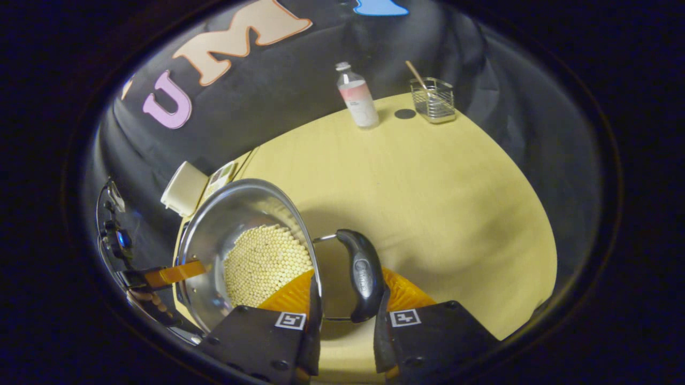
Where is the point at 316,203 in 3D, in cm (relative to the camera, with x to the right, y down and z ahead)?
(-5.0, 1.5, 31.1)

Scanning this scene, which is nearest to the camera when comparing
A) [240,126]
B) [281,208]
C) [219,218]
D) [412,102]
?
[281,208]

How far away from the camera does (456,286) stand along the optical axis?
15.1 cm

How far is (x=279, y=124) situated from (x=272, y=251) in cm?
48.7

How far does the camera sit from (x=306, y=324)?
0.06m

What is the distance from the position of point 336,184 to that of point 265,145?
40.6cm

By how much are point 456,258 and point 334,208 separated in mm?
210

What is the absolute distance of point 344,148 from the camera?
14.65 inches

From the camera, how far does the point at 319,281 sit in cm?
10.5

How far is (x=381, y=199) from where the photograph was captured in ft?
0.87

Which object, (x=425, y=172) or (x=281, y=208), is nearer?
(x=281, y=208)

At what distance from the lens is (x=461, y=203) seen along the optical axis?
0.683 feet

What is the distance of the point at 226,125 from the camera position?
45.2 centimetres

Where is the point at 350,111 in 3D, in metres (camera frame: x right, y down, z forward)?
(0.017, -0.223, 0.350)

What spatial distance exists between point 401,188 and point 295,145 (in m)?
0.35

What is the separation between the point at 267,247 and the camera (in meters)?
0.22

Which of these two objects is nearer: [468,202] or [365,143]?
[468,202]

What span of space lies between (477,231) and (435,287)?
103 mm

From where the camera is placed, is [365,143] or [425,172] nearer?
[425,172]

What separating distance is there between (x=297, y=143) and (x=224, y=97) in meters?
0.32

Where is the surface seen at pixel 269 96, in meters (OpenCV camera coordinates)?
(-0.221, -0.343, 0.399)

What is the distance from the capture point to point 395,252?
21.1cm

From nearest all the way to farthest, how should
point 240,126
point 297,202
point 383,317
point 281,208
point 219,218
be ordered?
point 383,317 → point 281,208 → point 219,218 → point 297,202 → point 240,126
